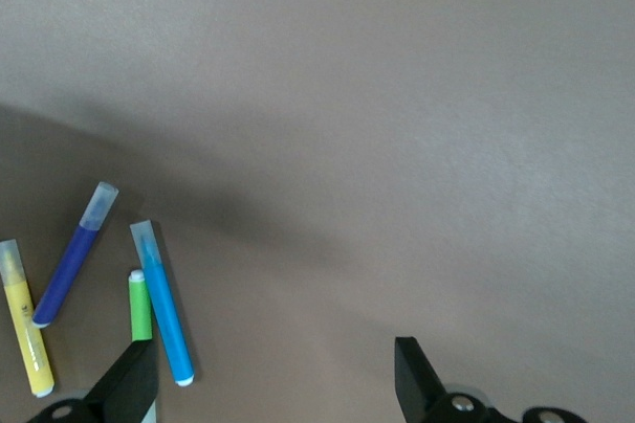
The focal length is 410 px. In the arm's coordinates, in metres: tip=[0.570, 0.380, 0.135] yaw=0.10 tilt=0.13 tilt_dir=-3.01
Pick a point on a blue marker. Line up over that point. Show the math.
Blue marker: at (105, 194)
Spot straight below the gripper: (309, 257)
Offset right in the picture ≈ -0.150 m
Offset up in the picture ≈ 0.048 m
Picture right, in the arm's axes = (cos(yaw), sin(yaw)) = (cos(0.10), sin(0.10)) = (0.995, 0.100)
Picture up, in the arm's axes = (-sin(yaw), cos(yaw)) = (-0.100, 0.995)
Move = offset right × picture right + offset up × picture up = -0.150 × (0.995, 0.100) + 0.048 × (-0.100, 0.995) = (-0.154, 0.033) m
Goal = tip + move = (0.570, 0.380) + (-0.154, 0.033) = (0.416, 0.413) m
Distance to move = √((-0.154)² + 0.033²) = 0.157 m
Already lined up (within 0.02 m)? 0.157 ≥ 0.02, so no
